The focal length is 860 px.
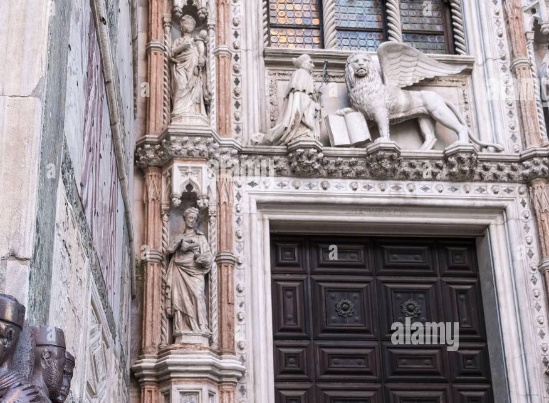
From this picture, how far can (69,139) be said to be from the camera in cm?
448

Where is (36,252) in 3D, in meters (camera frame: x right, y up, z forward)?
(-0.96, -0.21, 3.44)

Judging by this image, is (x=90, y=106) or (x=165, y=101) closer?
(x=90, y=106)

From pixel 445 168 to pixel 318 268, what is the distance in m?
1.93

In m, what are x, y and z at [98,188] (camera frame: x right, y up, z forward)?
(-1.23, 0.09, 5.97)

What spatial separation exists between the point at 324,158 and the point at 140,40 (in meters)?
2.75

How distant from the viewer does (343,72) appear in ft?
36.0

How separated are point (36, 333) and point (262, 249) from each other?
698 centimetres

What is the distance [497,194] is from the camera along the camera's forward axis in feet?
34.4

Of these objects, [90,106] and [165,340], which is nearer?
[90,106]

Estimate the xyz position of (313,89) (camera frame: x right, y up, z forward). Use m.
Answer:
(0.47, 1.36, 10.50)

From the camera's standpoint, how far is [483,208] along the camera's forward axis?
10420 millimetres

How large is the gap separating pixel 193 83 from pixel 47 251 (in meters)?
6.70

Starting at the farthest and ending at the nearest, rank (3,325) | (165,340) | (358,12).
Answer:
1. (358,12)
2. (165,340)
3. (3,325)

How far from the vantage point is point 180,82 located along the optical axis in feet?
33.5

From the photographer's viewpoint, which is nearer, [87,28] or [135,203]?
[87,28]

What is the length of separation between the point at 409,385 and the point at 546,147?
10.8ft

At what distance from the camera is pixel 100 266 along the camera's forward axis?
6.14 metres

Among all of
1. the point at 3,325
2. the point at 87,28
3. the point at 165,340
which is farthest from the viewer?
the point at 165,340

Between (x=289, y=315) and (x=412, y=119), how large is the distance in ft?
9.72

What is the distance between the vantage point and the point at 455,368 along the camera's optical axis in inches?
398

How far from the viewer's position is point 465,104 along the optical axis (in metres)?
11.2

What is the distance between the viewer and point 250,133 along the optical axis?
1044 cm
